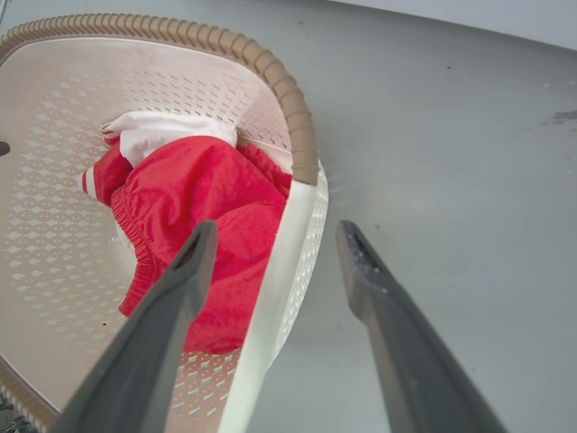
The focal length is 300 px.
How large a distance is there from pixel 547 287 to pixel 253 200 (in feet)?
0.74

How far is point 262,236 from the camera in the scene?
0.747 feet

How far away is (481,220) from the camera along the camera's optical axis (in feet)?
0.79

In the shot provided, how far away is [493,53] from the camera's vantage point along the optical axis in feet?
0.78

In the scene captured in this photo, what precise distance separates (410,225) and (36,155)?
0.35 metres

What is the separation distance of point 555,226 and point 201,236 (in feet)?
0.84

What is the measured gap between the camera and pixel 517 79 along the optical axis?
0.767ft

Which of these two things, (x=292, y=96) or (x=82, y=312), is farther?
(x=82, y=312)

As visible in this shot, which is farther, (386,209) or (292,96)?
(386,209)

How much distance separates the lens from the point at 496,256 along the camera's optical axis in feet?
0.77

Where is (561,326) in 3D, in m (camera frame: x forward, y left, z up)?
(0.221, -0.195, -0.079)

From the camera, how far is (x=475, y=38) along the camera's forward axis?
0.797 ft

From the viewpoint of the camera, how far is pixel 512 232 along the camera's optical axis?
0.23 m

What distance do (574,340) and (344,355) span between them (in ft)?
0.54

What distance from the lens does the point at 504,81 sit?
9.32 inches

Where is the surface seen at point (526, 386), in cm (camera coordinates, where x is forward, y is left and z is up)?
(22.5, -17.4, -12.5)

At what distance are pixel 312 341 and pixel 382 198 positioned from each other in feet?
0.46

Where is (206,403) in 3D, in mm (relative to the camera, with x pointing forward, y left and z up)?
(210, 58, -133)

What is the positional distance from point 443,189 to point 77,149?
0.35 m

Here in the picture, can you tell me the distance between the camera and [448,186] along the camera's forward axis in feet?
0.81
